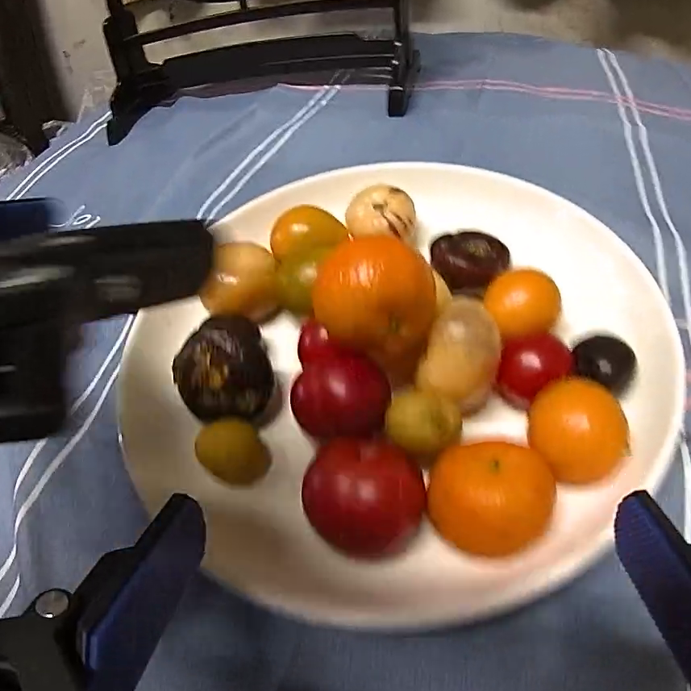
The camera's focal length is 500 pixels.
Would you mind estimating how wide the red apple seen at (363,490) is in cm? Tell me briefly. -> Around 4.1 cm across.
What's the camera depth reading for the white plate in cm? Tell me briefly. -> Approximately 16.7 cm.
